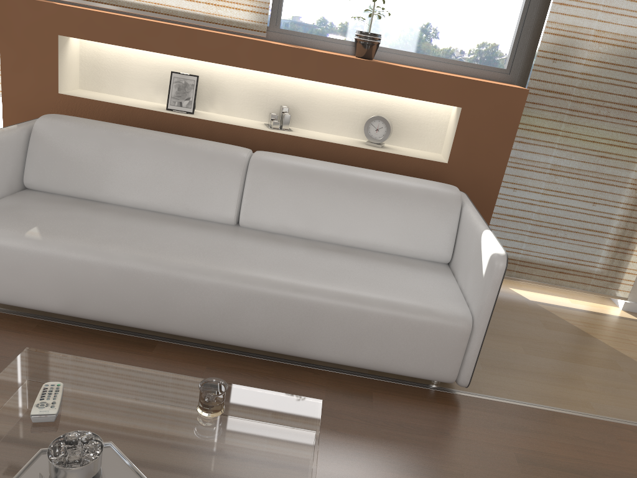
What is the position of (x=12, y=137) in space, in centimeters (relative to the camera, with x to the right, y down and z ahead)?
(-140, -47, 253)

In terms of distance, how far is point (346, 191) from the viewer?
8.65 feet

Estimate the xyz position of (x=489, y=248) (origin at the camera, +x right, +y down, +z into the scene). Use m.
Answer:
(0.67, 0.04, 2.15)

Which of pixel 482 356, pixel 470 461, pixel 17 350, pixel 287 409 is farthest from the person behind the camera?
pixel 482 356

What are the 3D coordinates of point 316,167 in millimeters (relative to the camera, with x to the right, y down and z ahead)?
(-8, -348, 2674)

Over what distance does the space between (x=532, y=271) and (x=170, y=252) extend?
2263 millimetres

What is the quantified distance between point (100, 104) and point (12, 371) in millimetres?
1993

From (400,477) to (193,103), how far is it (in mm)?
2314

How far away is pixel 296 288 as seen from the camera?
2156 millimetres

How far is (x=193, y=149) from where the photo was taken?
2653 mm

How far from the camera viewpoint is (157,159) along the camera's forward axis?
2.63 metres

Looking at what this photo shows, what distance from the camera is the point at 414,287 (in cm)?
232

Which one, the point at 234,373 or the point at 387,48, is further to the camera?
the point at 387,48

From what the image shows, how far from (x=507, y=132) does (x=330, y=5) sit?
4.10ft

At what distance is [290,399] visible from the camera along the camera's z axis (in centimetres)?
163

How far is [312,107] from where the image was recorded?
3314 mm

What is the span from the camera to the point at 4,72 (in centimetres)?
310

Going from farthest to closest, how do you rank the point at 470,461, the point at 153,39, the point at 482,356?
the point at 153,39 > the point at 482,356 > the point at 470,461

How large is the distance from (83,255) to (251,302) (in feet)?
2.22

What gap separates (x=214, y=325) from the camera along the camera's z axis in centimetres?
221

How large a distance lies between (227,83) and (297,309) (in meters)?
1.71

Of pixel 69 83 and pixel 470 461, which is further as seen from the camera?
pixel 69 83

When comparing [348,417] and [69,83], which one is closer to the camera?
[348,417]
